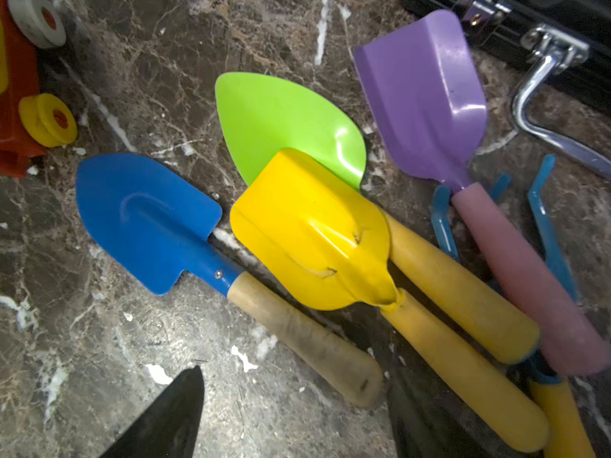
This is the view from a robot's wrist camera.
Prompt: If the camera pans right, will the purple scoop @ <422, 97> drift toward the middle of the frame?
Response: Yes.

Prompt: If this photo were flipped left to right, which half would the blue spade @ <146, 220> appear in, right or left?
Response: Right.

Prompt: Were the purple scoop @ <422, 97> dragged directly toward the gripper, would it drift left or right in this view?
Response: Left.

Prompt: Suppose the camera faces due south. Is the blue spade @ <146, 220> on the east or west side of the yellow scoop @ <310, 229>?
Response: East.

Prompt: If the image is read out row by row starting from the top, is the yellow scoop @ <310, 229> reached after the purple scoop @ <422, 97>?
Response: Yes.

